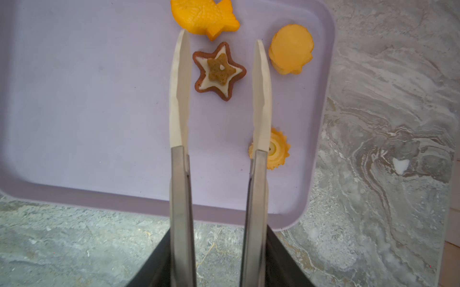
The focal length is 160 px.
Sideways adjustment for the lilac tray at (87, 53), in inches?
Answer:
Left 5.3 in
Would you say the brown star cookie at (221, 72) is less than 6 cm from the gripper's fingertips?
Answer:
No
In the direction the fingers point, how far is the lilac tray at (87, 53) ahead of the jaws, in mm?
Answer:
Approximately 110 mm
